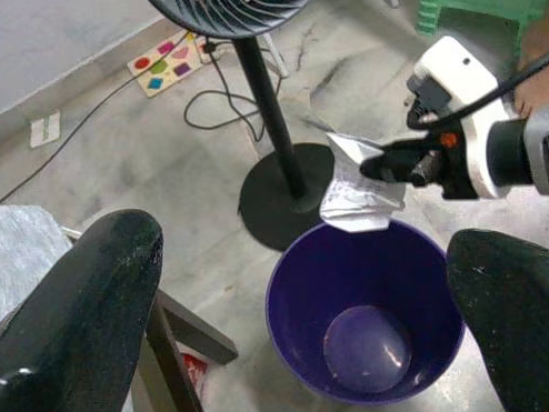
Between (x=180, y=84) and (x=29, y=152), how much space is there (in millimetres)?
470

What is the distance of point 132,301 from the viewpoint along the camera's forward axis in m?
0.084

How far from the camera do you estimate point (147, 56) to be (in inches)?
55.40

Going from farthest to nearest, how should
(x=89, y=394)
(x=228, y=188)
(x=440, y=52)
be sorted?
(x=228, y=188) > (x=440, y=52) > (x=89, y=394)

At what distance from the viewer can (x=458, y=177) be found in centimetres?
34.4

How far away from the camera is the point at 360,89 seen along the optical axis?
46.89 inches

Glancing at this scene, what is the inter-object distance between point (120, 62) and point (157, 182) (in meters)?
0.478

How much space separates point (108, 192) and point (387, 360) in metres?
0.784

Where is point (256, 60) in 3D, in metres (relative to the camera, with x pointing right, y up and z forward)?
(-0.029, 0.233, 0.727)

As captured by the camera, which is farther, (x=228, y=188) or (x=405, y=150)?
(x=228, y=188)

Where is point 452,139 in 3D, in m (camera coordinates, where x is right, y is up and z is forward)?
(0.131, 0.049, 0.333)

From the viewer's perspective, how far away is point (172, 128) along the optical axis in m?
1.239

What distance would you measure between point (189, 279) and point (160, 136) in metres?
0.436

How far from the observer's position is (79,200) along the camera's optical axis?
117.1cm

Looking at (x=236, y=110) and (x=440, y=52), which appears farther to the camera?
(x=236, y=110)

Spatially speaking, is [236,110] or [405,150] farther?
[236,110]

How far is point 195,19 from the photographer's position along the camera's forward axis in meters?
0.511

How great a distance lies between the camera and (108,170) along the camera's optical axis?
120.4cm

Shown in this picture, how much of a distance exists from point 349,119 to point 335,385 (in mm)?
662

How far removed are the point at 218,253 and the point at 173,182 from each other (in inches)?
9.43

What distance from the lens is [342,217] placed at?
1.454 ft

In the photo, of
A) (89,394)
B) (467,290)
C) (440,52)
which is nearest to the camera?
(89,394)

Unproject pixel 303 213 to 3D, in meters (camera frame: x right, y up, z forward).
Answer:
(0.066, -0.017, 1.016)
